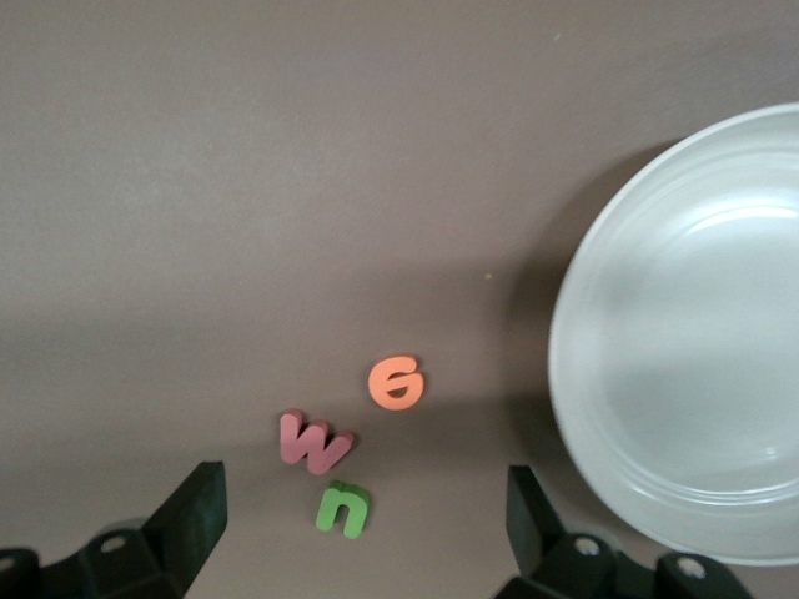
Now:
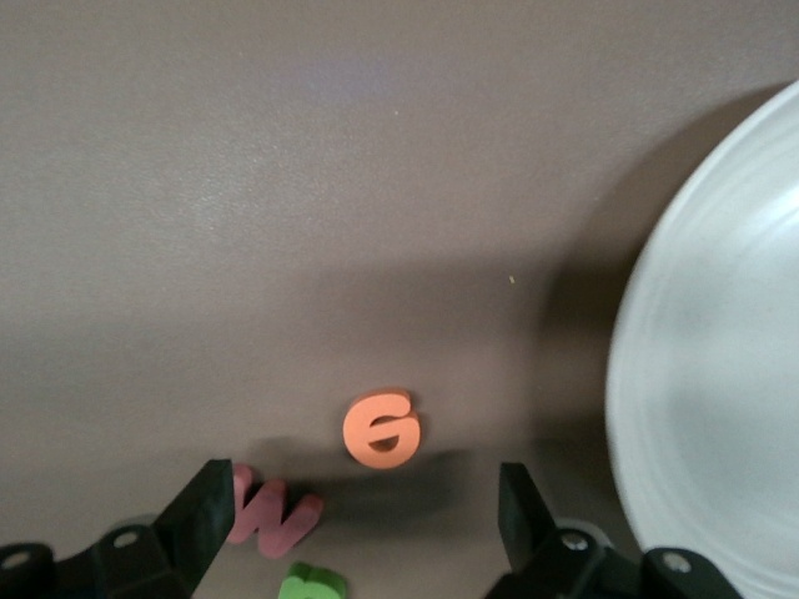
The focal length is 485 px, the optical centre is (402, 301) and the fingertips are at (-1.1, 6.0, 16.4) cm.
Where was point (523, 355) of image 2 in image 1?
[497, 330]
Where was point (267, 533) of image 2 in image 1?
[314, 457]
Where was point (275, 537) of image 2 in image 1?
[319, 459]
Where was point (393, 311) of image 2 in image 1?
[404, 298]
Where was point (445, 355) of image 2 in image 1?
[441, 329]
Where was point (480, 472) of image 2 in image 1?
[466, 413]
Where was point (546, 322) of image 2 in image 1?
[514, 306]
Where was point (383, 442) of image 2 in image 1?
[396, 391]
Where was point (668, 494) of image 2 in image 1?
[601, 431]
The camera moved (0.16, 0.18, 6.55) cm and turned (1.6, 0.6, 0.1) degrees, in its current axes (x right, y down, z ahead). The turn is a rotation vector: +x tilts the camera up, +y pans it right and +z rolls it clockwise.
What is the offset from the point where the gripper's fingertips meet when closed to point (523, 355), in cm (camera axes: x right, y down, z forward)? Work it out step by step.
In image 1: (497, 330)
Lens distortion: small
With the camera's turn undone = (497, 330) rotated by (-1.6, -0.6, -0.1) degrees = (492, 343)
Parallax in x = 492 - 523 = -31 px
Pixels from centre = 492 - 402 = 90 px
Depth = (focal length * move right - pixels from centre * move ahead) / parallax = (485 * 0.16 - 90 * 6.55) / (-31) = (77.6 - 589.5) / (-31) = -511.9 / (-31) = 16.5 cm
Right of the camera = (x - centre x) * depth / focal length = (523 - 402) * 16.5 / 485 = 4.1 cm
Down from the camera = (y - centre y) * depth / focal length = (355 - 301) * 16.5 / 485 = 1.8 cm
Offset = (right, down, depth) - fingertips = (4.1, 1.8, 16.5) - (-1.1, 6.0, 16.4) = (5.2, -4.2, 0.1) cm
Between the fingers? no
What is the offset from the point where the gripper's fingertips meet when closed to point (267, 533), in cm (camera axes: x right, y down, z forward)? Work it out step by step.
In image 1: (314, 457)
Lens distortion: small
With the camera's turn undone = (314, 457) rotated by (-1.6, -0.6, -0.1) degrees = (308, 473)
Parallax in y = 473 - 533 = -60 px
Pixels from centre = 473 - 301 = 172 px
Depth = (focal length * move down - pixels from centre * move ahead) / parallax = (485 * 0.18 - 172 * 6.55) / (-60) = (87.3 - 1126.6) / (-60) = -1039.3 / (-60) = 17.3 cm
Right of the camera: about -4.9 cm
Down from the camera: about 8.4 cm
Offset = (right, down, depth) - fingertips = (-4.9, 8.4, 17.3) - (-1.1, 6.0, 16.4) = (-3.8, 2.4, 0.9) cm
Between the fingers? no
